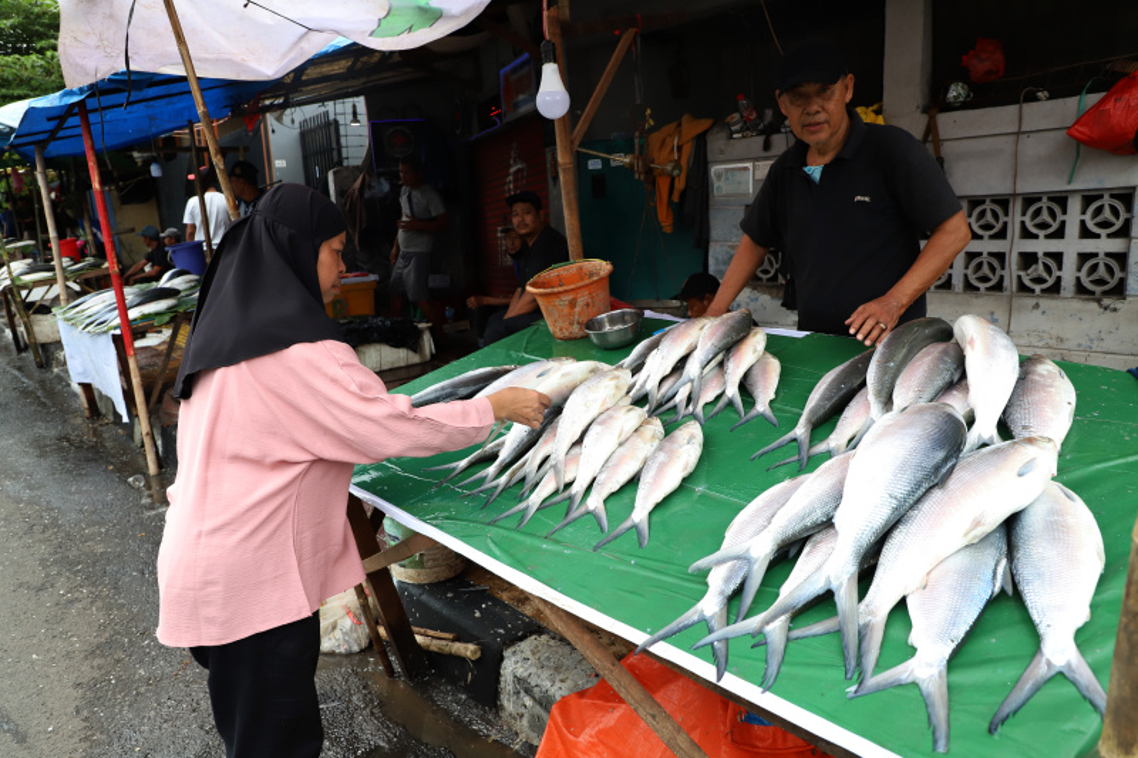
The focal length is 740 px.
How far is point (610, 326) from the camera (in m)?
3.73
